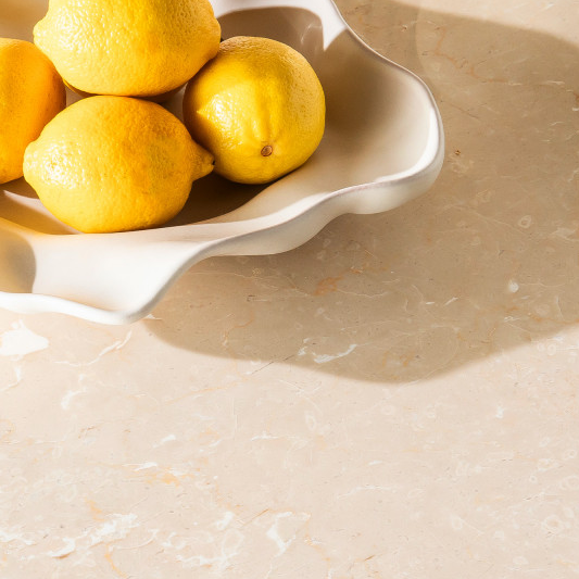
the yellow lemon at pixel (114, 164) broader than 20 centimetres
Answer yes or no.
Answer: no
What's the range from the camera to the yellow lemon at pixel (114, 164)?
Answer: I'd say 0.824 metres.
